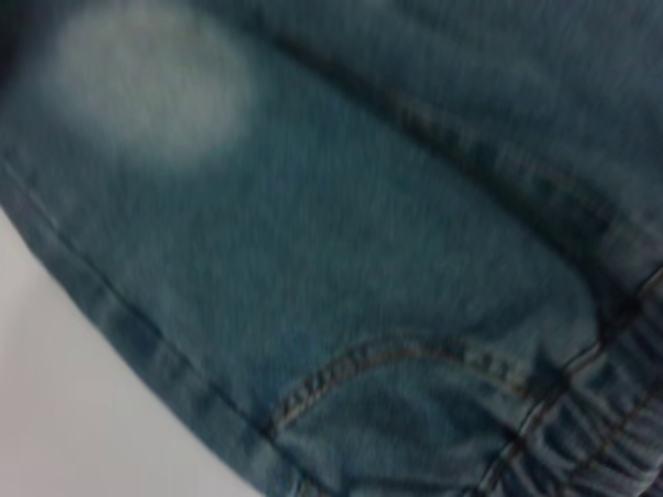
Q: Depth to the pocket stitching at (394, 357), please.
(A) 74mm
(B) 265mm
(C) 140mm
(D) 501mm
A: B
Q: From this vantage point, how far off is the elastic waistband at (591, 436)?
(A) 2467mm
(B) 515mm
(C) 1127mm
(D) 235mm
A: D
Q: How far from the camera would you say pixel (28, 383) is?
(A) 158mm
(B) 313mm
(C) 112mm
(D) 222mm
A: B
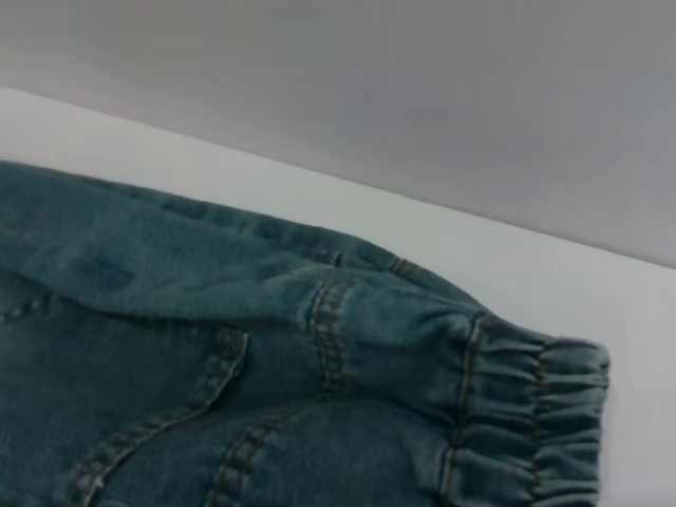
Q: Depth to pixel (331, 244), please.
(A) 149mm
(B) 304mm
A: B
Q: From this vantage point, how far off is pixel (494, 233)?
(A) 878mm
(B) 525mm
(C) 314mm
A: C
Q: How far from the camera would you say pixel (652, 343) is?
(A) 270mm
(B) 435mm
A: A
